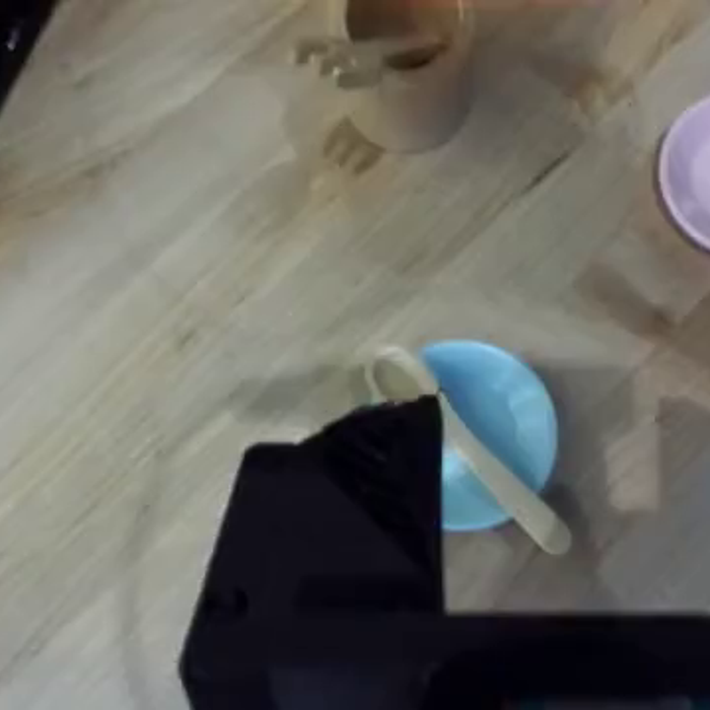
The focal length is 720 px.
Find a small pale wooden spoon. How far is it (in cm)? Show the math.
Position in the image: (399, 375)
Endpoints: (373, 357), (571, 536)
Apparent size = √((571 - 373)² + (536 - 357)²) = 267 px
True size ≈ 10.6 cm
Distance from the camera = focal length × true size / apparent size = 720 × 10.6 / 267 = 28.6 cm
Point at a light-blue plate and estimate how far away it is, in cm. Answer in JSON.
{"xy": [496, 391], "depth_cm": 30.3}
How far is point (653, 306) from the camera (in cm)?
31.9
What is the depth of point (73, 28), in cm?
33.1
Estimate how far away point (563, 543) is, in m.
0.283
